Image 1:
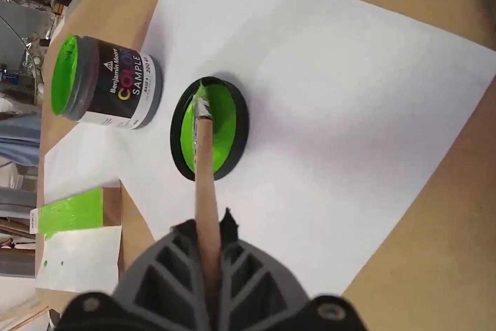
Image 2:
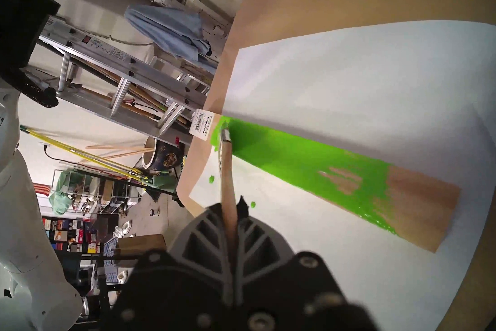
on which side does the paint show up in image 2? right
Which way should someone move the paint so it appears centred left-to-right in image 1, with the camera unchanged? right
